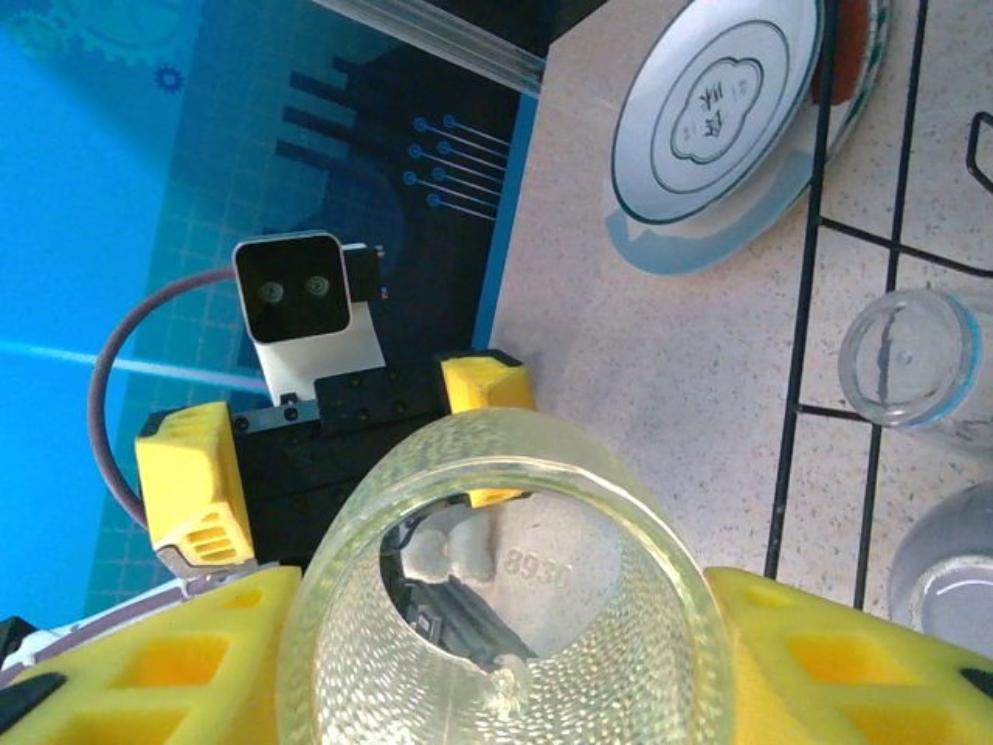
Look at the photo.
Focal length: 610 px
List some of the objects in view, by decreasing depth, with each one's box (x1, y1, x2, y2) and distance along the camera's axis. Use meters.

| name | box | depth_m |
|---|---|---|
| white plate | [611, 0, 822, 224] | 0.461 |
| white plate | [604, 0, 891, 275] | 0.442 |

